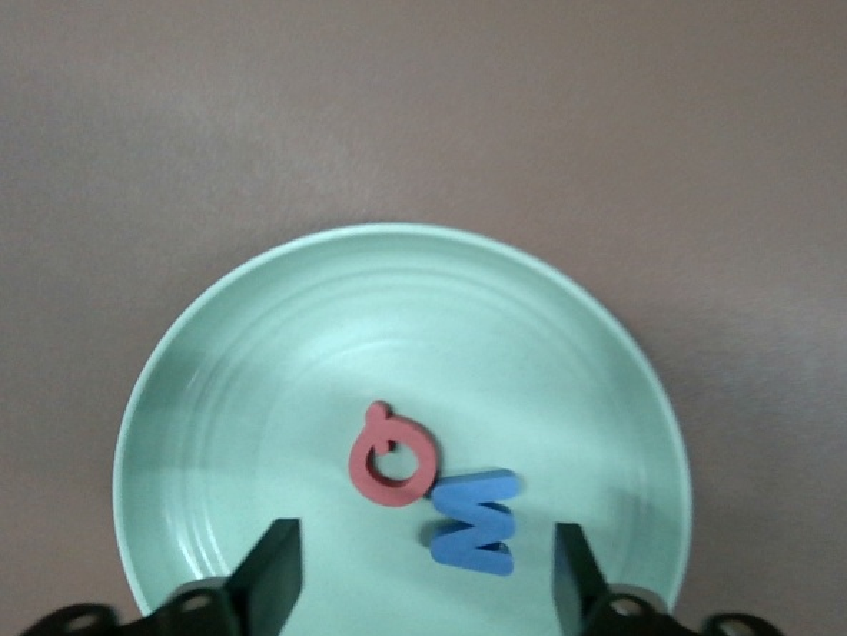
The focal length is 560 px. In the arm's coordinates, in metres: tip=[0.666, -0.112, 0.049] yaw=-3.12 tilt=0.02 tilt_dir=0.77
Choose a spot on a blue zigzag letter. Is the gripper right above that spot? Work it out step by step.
Blue zigzag letter: at (468, 543)
Spot straight below the gripper: (436, 505)
Offset right in the picture ~ 0.012 m
Offset up in the picture ~ -0.015 m
Picture right, in the arm's axes = (cos(yaw), sin(yaw)) = (cos(-3.12), sin(-3.12)) = (-1.000, -0.022)
Picture up, in the arm's axes = (-sin(yaw), cos(yaw)) = (0.022, -1.000)
Move = offset right * picture right + offset up * picture up = 0.012 * (-1.000, -0.022) + (-0.015) * (0.022, -1.000) = (-0.012, 0.015) m
Target = tip + move = (0.666, -0.112) + (-0.012, 0.015) = (0.654, -0.097) m
Length of the move = sqrt((-0.012)**2 + 0.015**2) = 0.019 m
Lined up (within 0.02 m)? 0.019 < 0.02, so yes
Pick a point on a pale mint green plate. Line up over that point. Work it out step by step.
Pale mint green plate: at (449, 325)
Spot straight below the gripper: (436, 505)
Offset right in the picture ~ 0.006 m
Offset up in the picture ~ 0.067 m
Picture right, in the arm's axes = (cos(yaw), sin(yaw)) = (cos(-3.12), sin(-3.12)) = (-1.000, -0.022)
Picture up, in the arm's axes = (-sin(yaw), cos(yaw)) = (0.022, -1.000)
Move = offset right * picture right + offset up * picture up = 0.006 * (-1.000, -0.022) + 0.067 * (0.022, -1.000) = (-0.005, -0.067) m
Target = tip + move = (0.666, -0.112) + (-0.005, -0.067) = (0.661, -0.179) m
Length of the move = sqrt((-0.005)**2 + (-0.067)**2) = 0.067 m
Lined up already (within 0.02 m)? 0.067 >= 0.02, so no
